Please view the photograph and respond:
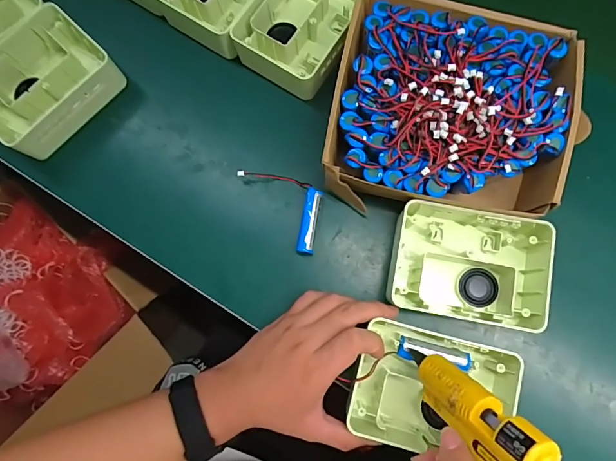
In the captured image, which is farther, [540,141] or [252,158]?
[252,158]

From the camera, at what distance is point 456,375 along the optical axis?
12.63 inches

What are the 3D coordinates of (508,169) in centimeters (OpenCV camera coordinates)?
(17.9, -5.5, 36.2)

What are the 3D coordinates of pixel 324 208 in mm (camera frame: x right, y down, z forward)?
(18, -24, 445)

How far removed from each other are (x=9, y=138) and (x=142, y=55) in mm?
171

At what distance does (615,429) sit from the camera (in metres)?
0.395

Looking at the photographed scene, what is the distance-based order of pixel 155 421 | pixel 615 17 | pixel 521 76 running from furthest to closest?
pixel 615 17
pixel 521 76
pixel 155 421

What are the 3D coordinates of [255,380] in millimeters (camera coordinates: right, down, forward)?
(-47, 136, 367)

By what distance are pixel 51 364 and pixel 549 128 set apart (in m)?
0.988

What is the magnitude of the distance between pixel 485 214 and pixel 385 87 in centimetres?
15.5

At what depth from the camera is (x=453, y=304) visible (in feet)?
1.343

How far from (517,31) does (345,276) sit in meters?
0.292

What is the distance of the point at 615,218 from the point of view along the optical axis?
42.7cm

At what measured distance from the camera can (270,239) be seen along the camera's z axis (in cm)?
44.4

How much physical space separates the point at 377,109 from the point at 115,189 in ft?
0.988

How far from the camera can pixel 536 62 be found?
37.9 cm

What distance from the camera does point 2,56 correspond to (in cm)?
44.3

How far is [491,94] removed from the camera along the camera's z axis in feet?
1.222

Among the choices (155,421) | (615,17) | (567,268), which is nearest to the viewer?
(155,421)

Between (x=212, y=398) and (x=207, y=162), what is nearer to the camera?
(x=212, y=398)

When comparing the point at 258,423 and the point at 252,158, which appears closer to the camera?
the point at 258,423

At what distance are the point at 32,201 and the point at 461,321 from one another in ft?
2.864

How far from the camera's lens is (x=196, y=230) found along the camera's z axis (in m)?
0.451
